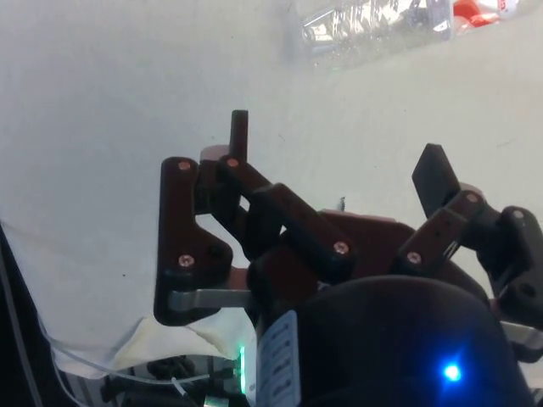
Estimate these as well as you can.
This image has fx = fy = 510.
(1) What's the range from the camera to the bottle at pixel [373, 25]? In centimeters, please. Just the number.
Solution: 43.3
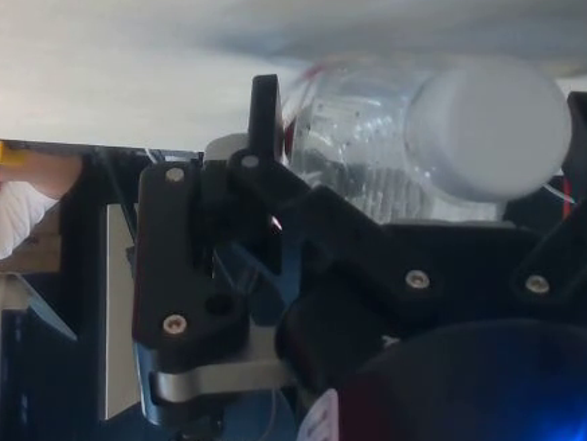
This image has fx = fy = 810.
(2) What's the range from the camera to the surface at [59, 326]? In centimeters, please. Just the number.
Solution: 360.4
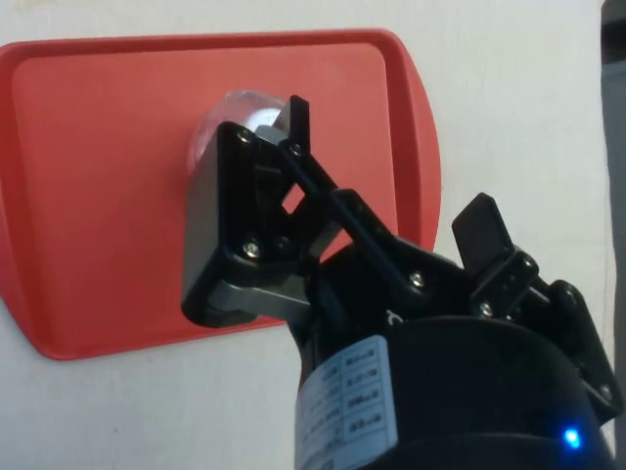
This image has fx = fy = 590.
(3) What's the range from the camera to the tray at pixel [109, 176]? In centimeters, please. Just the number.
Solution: 50.3
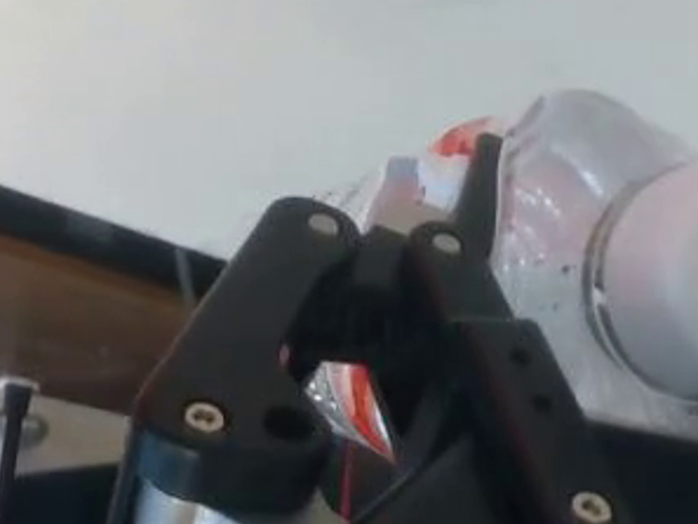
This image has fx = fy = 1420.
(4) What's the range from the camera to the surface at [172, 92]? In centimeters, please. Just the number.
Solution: 57.8
